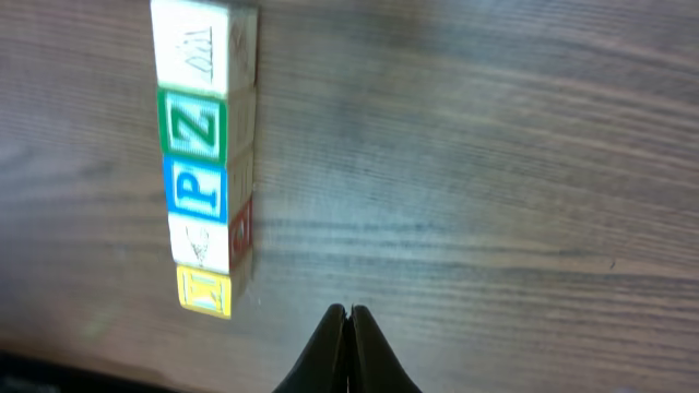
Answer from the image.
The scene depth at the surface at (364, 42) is 146 millimeters.
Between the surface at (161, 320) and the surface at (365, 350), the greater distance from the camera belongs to the surface at (161, 320).
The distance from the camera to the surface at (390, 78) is 151 millimeters.
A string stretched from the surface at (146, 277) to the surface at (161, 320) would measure 40 millimeters.
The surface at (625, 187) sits 157 millimeters from the camera.
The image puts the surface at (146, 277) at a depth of 234 millimeters.
